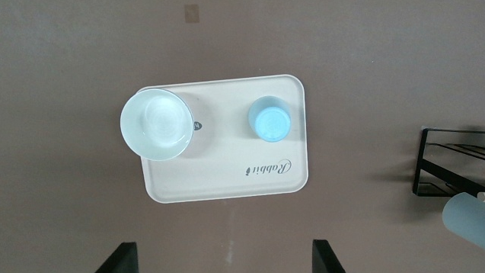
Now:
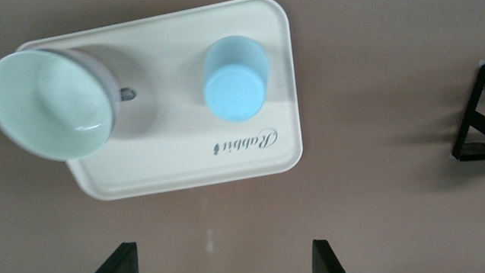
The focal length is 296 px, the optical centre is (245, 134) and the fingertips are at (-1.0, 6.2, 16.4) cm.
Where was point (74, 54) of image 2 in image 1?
[176, 94]
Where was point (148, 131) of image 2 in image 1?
[203, 154]
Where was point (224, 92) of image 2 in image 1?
[267, 121]
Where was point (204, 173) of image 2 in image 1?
[236, 189]
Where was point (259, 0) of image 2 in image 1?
[287, 77]
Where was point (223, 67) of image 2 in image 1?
[268, 108]
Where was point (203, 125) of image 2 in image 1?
[241, 152]
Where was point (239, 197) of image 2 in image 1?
[258, 212]
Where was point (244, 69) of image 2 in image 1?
[280, 110]
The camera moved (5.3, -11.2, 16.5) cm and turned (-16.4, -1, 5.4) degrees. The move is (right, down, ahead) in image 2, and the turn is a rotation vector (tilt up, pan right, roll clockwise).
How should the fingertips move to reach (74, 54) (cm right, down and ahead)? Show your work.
Same point in image 1: (176, 94)
Lens distortion: small
Corrected for the turn = (176, 94) rotated by (16.4, 1, -5.4) degrees = (168, 9)
Parallax in x = 168 - 74 = 94 px
Pixels from centre = 168 - 245 = -77 px
Depth = (focal length · move right - pixels from centre · move ahead) / parallax = (296 · 5.3 - (-77) · 16.5) / 94 = (1568.8 - (-1270.5)) / 94 = 2839.3 / 94 = 30.2 cm
Right of the camera ≈ -17.6 cm
Down from the camera ≈ -8.2 cm
From the fingertips = (right, down, depth) - fingertips = (-17.6, -8.2, 30.2) - (-1.0, 6.2, 16.4) = (-16.6, -14.4, 13.8) cm
If I closed now, would that point be between the fingertips? no
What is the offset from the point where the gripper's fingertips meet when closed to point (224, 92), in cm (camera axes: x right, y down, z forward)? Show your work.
Same point in image 1: (267, 121)
Lens distortion: small
Corrected for the turn = (267, 121) rotated by (16.4, 1, -5.4) degrees = (268, 30)
Parallax in y = 30 - 92 = -62 px
Pixels from centre = 30 - 134 = -104 px
Depth = (focal length · move down - pixels from centre · move ahead) / parallax = (296 · (-11.2) - (-104) · 16.5) / (-62) = (-3315.2 - (-1716)) / (-62) = -1599.2 / (-62) = 25.8 cm
Right of the camera = (x - centre x) · depth / focal length = (224 - 245) · 25.8 / 296 = -1.8 cm
Down from the camera = (y - centre y) · depth / focal length = (92 - 134) · 25.8 / 296 = -3.7 cm
From the fingertips = (right, down, depth) - fingertips = (-1.8, -3.7, 25.8) - (-1.0, 6.2, 16.4) = (-0.8, -9.9, 9.4) cm
If I closed now, would that point be between the fingertips? no
